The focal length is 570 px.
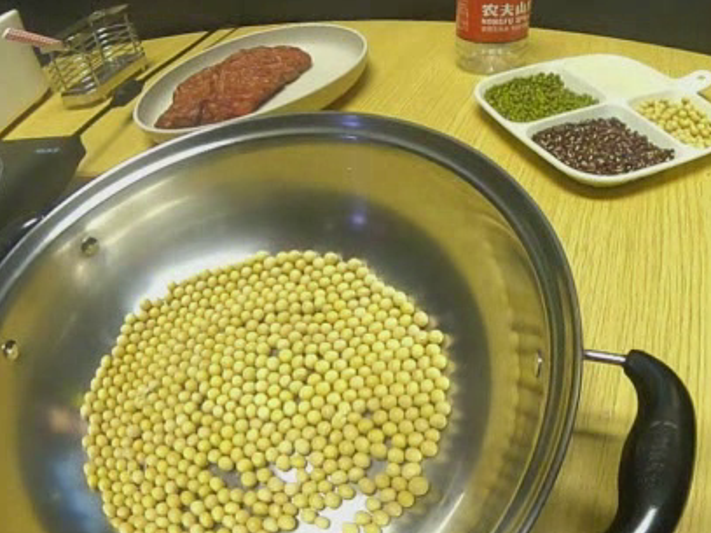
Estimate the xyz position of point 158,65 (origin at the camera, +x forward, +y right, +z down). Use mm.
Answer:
(613, -257, -275)

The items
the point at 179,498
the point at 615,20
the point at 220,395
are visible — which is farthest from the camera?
the point at 615,20

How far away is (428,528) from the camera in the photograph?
0.174 metres

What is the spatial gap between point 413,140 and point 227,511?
7.48 inches

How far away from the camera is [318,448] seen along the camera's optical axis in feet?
0.688

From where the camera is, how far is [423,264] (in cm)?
24.4

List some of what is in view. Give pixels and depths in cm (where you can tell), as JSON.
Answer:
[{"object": "small wire holder", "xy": [93, 51]}, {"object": "black side handle", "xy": [652, 458]}, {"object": "steel pot", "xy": [119, 283], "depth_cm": 28.4}]

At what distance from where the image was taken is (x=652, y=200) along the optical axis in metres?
0.299

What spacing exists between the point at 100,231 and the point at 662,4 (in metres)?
0.522

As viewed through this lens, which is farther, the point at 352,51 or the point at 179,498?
the point at 352,51

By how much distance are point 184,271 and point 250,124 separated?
0.090 meters

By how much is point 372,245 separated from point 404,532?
0.474ft

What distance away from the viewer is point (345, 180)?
269mm

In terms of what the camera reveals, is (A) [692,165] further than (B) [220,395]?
Yes

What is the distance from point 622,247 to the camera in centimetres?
27.4

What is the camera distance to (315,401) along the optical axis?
22.4 cm

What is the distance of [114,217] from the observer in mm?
285

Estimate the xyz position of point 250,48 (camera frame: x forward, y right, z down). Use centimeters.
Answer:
(53.6, -12.4, -25.3)
